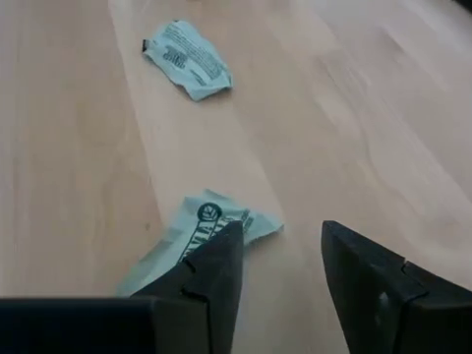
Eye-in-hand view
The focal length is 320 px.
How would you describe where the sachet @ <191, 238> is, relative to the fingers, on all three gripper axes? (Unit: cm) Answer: left by 3.2 cm / down by 0.4 cm / forward by 0.3 cm
